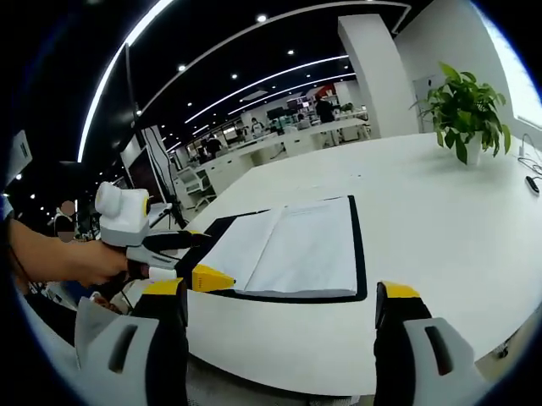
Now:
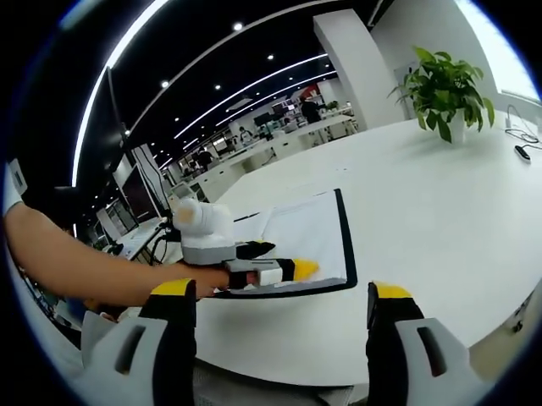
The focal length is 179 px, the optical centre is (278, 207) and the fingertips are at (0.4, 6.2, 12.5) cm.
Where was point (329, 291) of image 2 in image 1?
[337, 301]
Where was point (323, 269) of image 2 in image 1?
[333, 278]
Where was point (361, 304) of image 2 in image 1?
[368, 316]
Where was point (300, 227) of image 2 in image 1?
[311, 232]
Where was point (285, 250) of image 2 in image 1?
[295, 254]
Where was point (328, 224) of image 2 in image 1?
[340, 231]
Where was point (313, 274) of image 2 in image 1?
[323, 282]
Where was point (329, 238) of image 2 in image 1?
[340, 246]
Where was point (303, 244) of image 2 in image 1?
[314, 250]
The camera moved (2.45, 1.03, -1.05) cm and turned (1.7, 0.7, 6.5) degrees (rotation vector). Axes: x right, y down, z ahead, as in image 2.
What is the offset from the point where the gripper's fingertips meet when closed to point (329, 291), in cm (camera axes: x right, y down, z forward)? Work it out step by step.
In image 1: (337, 301)
Lens distortion: too large to triangulate
Estimated depth ≈ 23.0 cm
Right of the camera ≈ 7.3 cm
Down from the camera ≈ 12.1 cm
From the fingertips = (right, down, depth) − fingertips = (7.3, 12.1, 23.0) − (0.4, 6.2, 12.5) = (6.9, 5.9, 10.5) cm
Would the fingertips close on that exact spot? no
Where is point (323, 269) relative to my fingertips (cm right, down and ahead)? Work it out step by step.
In image 1: (333, 278)
Lens distortion: too large to triangulate
Estimated depth ≈ 25.5 cm
Right of the camera ≈ 6.8 cm
Down from the camera ≈ 9.4 cm
From the fingertips = (right, down, depth) − fingertips = (6.8, 9.4, 25.5) − (0.4, 6.2, 12.5) = (6.4, 3.2, 13.0) cm
Would the fingertips close on that exact spot? no
